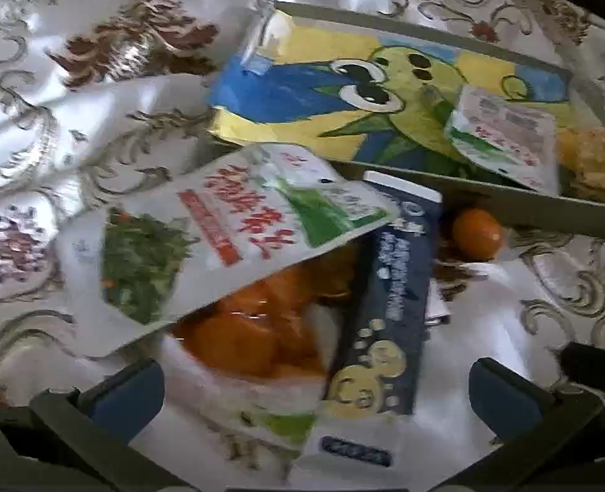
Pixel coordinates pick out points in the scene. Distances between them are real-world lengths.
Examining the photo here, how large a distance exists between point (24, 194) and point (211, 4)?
1.041 ft

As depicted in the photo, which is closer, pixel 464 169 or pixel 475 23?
pixel 464 169

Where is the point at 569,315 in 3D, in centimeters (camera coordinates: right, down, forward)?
(15.7, 4.1, 24.5)

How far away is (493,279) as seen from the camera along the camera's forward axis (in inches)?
10.18

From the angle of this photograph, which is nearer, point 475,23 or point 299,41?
point 299,41

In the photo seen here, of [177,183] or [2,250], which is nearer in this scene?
[2,250]

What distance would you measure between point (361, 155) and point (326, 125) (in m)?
0.044

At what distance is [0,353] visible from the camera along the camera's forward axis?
0.500 feet

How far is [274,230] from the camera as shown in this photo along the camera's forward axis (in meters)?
0.219

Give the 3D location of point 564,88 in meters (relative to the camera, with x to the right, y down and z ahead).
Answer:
(0.304, -0.185, 0.469)

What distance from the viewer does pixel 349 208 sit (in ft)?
0.757

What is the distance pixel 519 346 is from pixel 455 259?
0.253ft

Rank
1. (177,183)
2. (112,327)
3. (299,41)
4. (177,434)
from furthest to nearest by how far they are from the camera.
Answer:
(299,41), (177,183), (112,327), (177,434)

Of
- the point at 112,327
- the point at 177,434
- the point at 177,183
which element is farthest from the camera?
the point at 177,183

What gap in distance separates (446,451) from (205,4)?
0.458 m

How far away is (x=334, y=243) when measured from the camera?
8.48 inches

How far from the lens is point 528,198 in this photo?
11.49 inches

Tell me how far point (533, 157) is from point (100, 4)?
0.458 m

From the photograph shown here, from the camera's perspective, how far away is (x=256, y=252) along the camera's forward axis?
0.695 feet

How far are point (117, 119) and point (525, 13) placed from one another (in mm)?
536

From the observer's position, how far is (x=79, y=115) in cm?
29.2

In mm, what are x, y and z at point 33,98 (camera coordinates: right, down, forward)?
(-204, -111, 303)

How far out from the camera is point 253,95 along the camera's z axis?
1.175 ft
